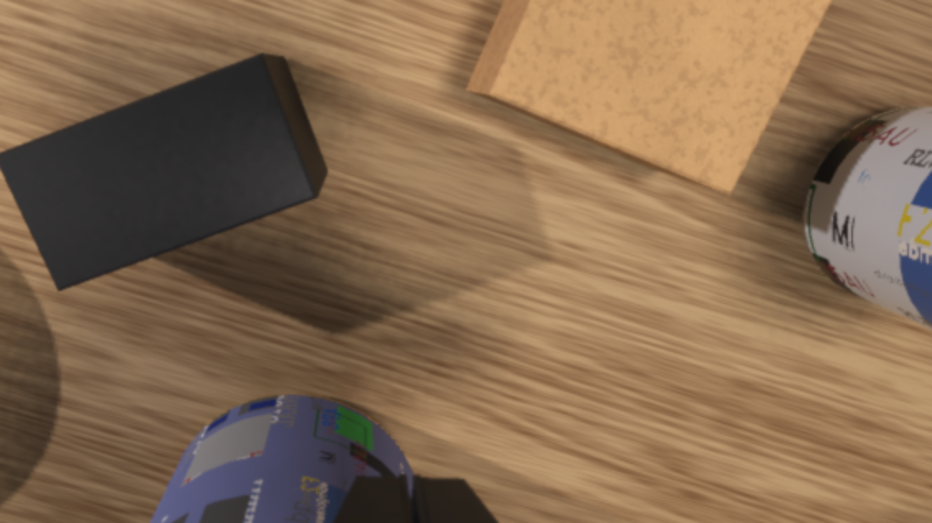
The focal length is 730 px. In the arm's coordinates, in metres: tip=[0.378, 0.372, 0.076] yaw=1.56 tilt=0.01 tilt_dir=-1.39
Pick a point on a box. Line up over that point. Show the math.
Box: at (167, 170)
Going straight down, the gripper lands at: (389, 295)
Error right in the picture ≈ -0.049 m
Error up in the picture ≈ 0.039 m
Picture right, in the arm's axes = (cos(yaw), sin(yaw)) = (cos(1.56), sin(1.56)) = (0.011, 1.000)
Picture up, in the arm's axes = (-sin(yaw), cos(yaw)) = (-1.000, 0.011)
Move = error right · picture right + error up · picture up = -0.049 · (0.011, 1.000) + 0.039 · (-1.000, 0.011) = (-0.040, -0.049) m
Goal = tip + move = (0.378, 0.372) + (-0.040, -0.049) = (0.338, 0.323) m
Distance to move = √((-0.040)² + (-0.049)²) = 0.063 m
Lined up before moving (within 0.02 m)? 0.063 ≥ 0.02, so no
